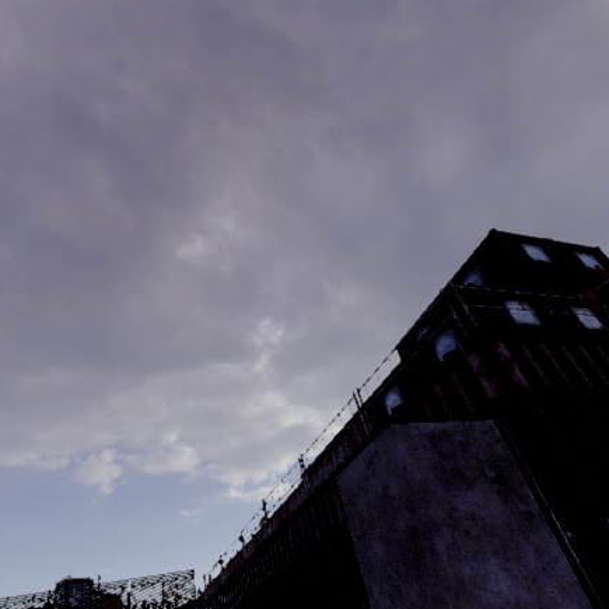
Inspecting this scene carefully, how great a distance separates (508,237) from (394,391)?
19.6 feet

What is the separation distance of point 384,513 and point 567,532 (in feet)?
18.2

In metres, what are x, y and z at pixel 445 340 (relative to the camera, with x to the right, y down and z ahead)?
(3.70, 0.96, 12.00)

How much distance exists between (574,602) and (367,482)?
0.88 metres

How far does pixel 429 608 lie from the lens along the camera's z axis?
5.65 feet

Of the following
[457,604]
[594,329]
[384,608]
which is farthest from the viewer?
[594,329]

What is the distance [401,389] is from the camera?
13.6 meters

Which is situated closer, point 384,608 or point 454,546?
point 454,546

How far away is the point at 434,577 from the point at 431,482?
1.13ft

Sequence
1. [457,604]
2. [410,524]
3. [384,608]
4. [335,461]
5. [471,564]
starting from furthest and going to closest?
[335,461]
[384,608]
[410,524]
[471,564]
[457,604]

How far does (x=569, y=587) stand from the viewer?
1804 mm

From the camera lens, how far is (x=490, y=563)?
1.75 metres

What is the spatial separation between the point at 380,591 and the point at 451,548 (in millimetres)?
497

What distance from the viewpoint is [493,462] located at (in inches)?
82.3

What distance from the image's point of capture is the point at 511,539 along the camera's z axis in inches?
73.0

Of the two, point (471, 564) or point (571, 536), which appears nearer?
point (471, 564)

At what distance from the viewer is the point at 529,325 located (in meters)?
11.2

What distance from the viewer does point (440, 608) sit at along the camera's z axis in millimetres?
1671

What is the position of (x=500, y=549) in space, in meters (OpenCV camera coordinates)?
(0.77, 0.97, 1.80)

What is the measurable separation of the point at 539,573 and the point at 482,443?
539 mm

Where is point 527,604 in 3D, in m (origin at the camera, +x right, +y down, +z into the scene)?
(0.82, 1.11, 1.69)

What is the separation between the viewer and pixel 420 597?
1769 mm

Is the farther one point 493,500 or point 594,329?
point 594,329
